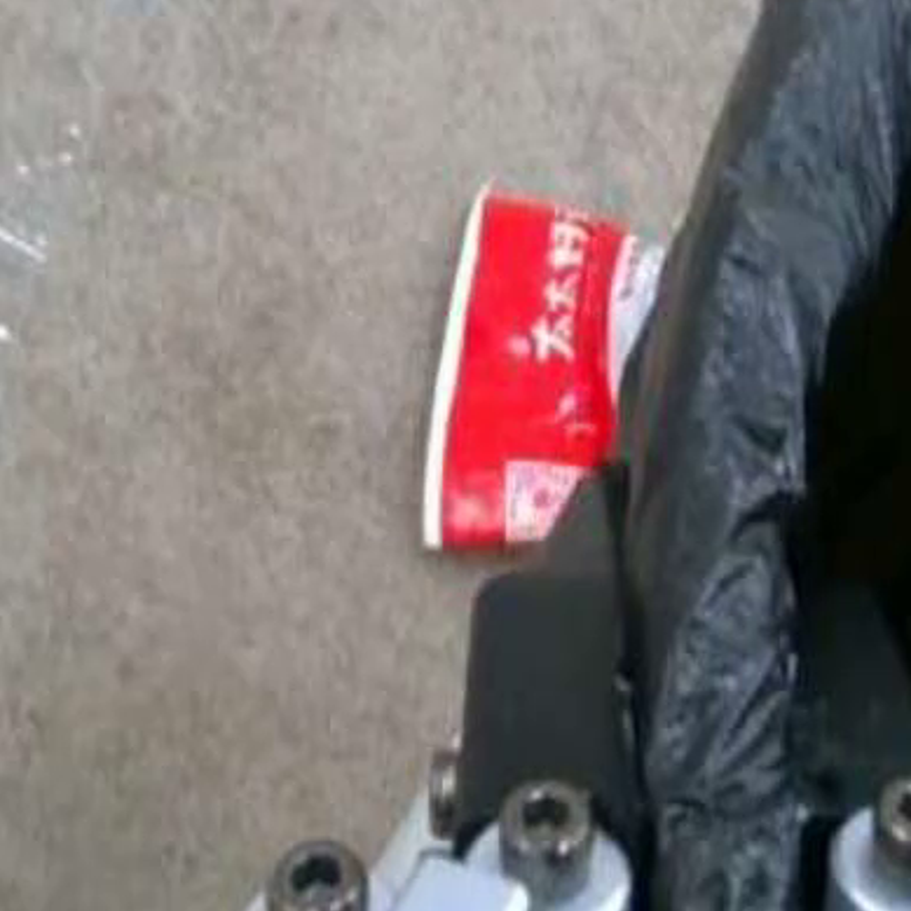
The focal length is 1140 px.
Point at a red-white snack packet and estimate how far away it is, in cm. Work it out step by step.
Position in the image: (551, 282)
Endpoints: (494, 544), (571, 208)
Size in the image = √((571 - 494)² + (544 - 208)²) = 345 px
True size ≈ 14.8 cm
Distance = focal length × true size / size in the image = 1140 × 14.8 / 345 = 48.9 cm
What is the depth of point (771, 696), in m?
0.097
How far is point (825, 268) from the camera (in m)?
0.104
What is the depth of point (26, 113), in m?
0.483
